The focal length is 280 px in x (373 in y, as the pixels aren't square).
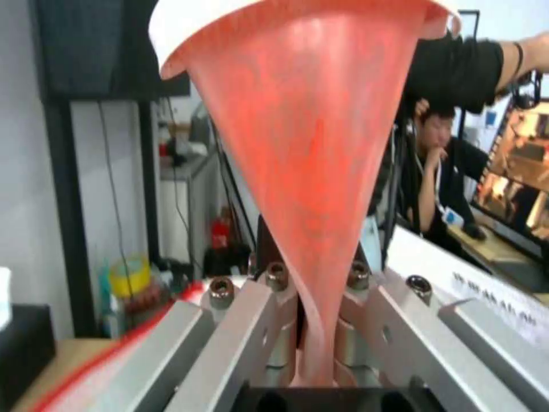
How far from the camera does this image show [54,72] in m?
0.521

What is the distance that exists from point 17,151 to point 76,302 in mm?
318

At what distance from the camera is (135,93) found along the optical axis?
0.776m

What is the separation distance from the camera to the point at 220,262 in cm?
217.9

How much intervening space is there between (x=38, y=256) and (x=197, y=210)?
117.1 cm

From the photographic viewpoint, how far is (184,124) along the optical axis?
2224 mm

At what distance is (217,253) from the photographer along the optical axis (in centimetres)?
230.7

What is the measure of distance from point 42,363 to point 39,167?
373 mm

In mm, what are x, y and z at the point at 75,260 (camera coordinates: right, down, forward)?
(-529, 107, 730)

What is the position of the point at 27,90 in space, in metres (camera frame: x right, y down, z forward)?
(-0.597, -0.209, 0.663)

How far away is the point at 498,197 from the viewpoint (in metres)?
1.262

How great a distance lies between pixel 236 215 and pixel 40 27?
216.8cm

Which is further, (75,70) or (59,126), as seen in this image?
(59,126)

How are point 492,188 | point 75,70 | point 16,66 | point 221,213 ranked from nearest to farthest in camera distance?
point 75,70
point 16,66
point 492,188
point 221,213

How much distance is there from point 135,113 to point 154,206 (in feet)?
1.043

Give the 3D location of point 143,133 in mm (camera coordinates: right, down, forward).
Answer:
(-558, -229, 1170)

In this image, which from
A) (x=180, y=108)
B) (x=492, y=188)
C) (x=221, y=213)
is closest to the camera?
(x=492, y=188)

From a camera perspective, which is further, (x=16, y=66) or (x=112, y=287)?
(x=112, y=287)

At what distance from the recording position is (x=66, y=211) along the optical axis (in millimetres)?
701

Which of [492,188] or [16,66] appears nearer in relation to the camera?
[16,66]

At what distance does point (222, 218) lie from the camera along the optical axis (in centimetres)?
266.1

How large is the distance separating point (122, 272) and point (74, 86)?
0.453 meters

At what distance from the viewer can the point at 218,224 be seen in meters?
2.537
